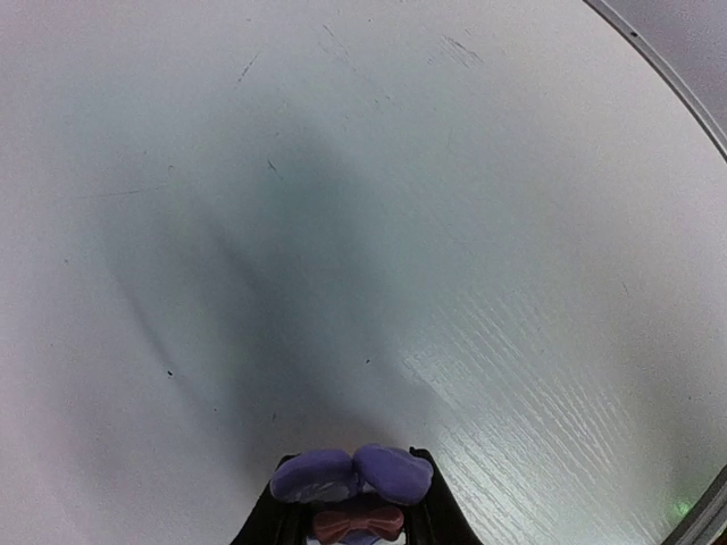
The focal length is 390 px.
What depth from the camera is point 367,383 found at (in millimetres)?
137

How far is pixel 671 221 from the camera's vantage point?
0.138m

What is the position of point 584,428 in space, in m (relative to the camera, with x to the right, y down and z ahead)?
(0.092, 0.062, 0.129)

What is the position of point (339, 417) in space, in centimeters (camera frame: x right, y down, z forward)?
(-0.6, 5.2, 13.6)

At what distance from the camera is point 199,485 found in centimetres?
13.4

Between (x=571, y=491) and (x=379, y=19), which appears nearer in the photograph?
(x=571, y=491)

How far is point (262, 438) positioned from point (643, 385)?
0.158 meters

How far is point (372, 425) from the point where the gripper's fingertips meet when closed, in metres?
0.042

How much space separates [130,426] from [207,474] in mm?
40

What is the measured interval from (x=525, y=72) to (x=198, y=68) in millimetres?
154

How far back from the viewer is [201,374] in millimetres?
140

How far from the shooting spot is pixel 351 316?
0.140 m

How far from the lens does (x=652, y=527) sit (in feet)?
0.391

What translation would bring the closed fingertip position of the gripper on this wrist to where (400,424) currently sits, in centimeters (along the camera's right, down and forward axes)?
(1.7, 0.3, 4.1)

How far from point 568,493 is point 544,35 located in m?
0.210

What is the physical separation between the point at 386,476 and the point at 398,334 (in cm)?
6.7

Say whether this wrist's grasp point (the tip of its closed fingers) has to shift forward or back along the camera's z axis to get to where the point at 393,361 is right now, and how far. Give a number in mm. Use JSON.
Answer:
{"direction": "forward", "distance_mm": 44}

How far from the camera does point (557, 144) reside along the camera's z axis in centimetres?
14.5

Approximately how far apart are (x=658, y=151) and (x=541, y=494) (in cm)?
16.5

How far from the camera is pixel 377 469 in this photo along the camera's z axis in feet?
0.253

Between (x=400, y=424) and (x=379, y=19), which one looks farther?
(x=379, y=19)

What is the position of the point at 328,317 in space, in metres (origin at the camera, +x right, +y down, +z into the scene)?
(-0.010, 0.016, 0.141)

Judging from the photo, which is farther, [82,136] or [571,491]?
[82,136]

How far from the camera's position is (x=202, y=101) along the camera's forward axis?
6.16 inches

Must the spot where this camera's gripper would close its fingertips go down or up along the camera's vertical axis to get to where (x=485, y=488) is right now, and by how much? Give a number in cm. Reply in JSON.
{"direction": "down", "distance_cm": 3.1}
